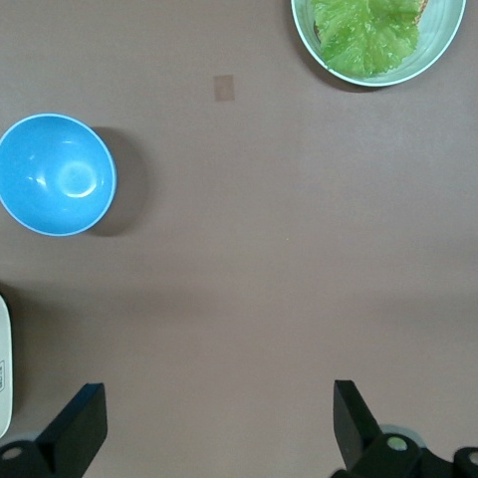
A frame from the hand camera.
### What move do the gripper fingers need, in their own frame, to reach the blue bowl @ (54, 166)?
Head 223 mm to the left, 128 mm up and 314 mm forward.

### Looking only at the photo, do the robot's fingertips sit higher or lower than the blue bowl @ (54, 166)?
The robot's fingertips are lower in the photo.

